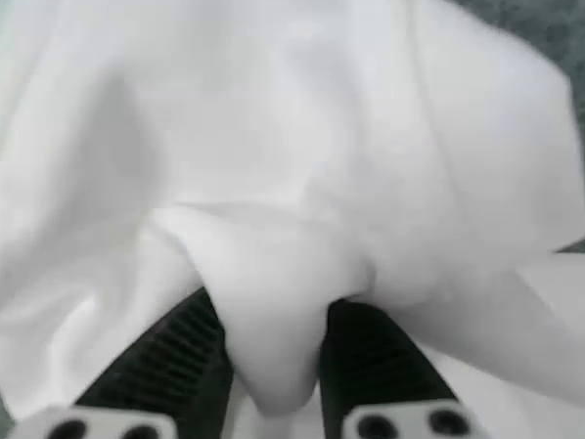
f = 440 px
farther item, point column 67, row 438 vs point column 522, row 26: point column 522, row 26
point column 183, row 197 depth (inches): 5.2
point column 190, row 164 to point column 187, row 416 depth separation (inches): 2.0
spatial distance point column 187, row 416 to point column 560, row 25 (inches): 4.5
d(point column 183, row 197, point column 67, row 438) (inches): 2.8
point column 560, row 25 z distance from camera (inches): 3.9
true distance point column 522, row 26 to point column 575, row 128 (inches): 1.1
